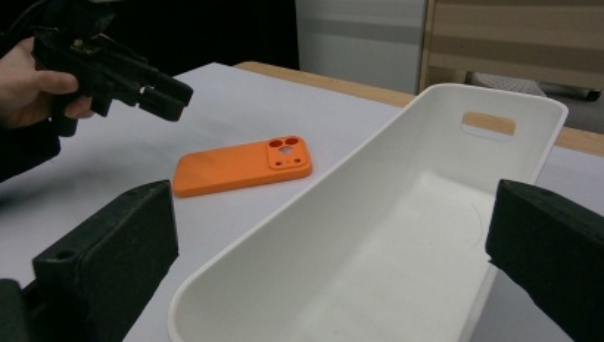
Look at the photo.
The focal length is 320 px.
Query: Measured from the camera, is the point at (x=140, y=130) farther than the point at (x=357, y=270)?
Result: Yes
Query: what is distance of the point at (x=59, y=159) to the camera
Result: The camera is 42.7 centimetres from the point at (x=59, y=159).
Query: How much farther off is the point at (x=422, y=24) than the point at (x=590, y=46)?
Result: Roughly 29.5 centimetres farther from the camera.
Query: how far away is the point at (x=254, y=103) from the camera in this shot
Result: About 52.6 centimetres.
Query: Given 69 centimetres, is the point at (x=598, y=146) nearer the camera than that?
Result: Yes
